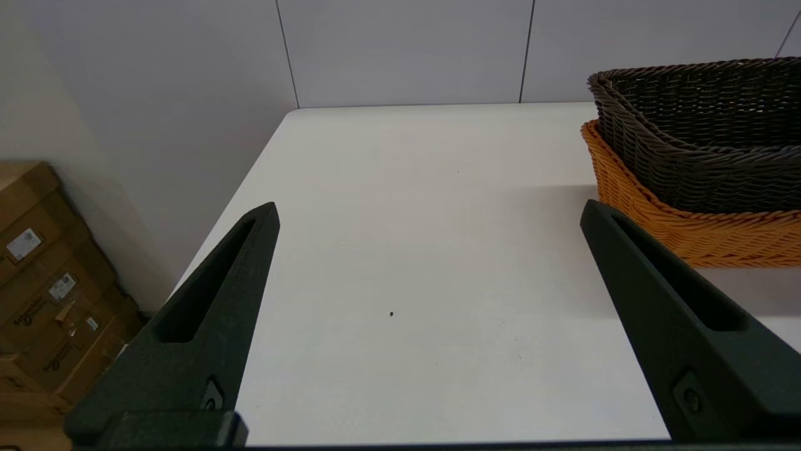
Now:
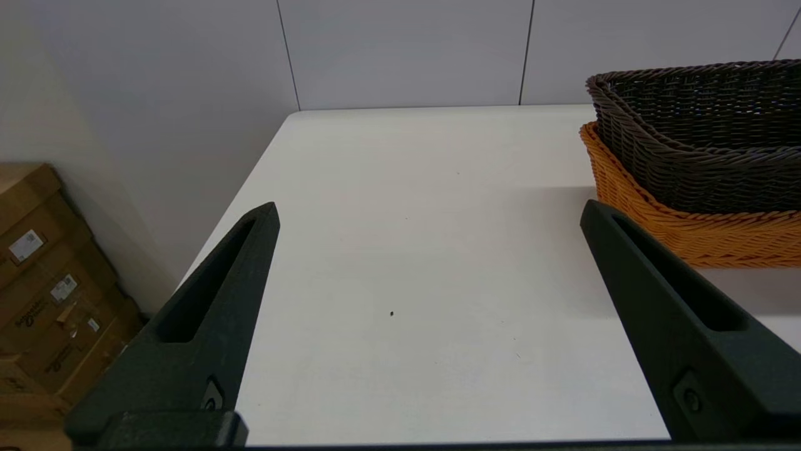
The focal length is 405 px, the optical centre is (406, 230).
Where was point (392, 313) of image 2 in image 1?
[391, 313]
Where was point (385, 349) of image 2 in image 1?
[385, 349]
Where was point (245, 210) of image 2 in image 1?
[245, 210]
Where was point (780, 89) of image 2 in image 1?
[782, 87]
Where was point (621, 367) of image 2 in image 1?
[622, 367]
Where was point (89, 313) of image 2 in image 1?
[87, 312]
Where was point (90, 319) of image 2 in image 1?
[89, 318]
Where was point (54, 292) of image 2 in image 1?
[52, 290]
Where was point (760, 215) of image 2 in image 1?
[763, 215]
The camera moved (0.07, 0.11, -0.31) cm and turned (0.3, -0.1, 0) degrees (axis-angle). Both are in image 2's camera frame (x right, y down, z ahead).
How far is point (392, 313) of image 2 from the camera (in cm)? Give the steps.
In image 1: (391, 313)
Lens distortion: small
Corrected for the turn = (391, 313) rotated by (-0.3, 0.1, 0) degrees = (392, 315)
Disparity in y = 315 - 313 = 2 px, too small to triangulate
Depth by eye ~ 36.8 cm
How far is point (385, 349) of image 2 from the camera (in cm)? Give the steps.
In image 1: (385, 349)
Lens distortion: small
Corrected for the turn = (385, 349) rotated by (-0.3, 0.1, 0) degrees = (386, 351)
Disparity in y = 351 - 349 = 2 px, too small to triangulate
Depth by eye ~ 34.0 cm
